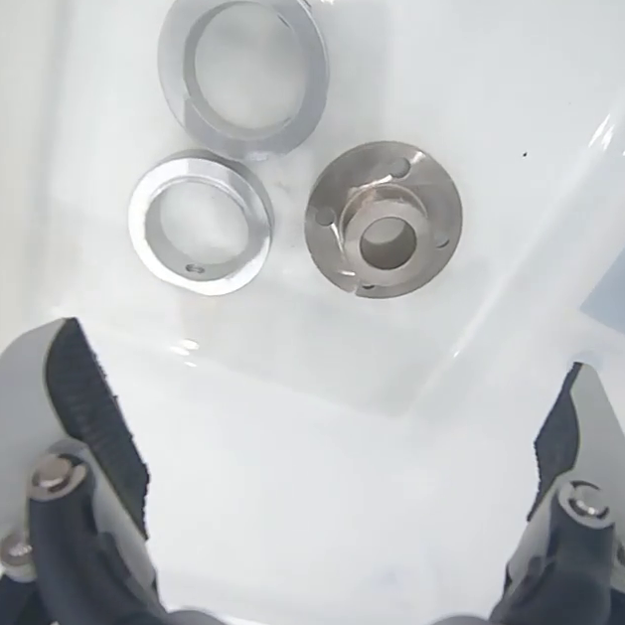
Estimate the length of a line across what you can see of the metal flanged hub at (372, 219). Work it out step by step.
Physical size ≈ 5.5 cm
Opposite edges: (305, 219), (461, 219)
Size in pixels = 461 − 305 = 156 px
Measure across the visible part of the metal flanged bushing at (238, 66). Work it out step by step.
Physical size ≈ 4.9 cm
Opposite edges: (162, 86), (324, 44)
Size in pixels = √((324 − 162)² + (86 − 44)²) = 167 px
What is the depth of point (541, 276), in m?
0.186
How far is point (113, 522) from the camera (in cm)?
7.6
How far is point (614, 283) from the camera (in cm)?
18.9
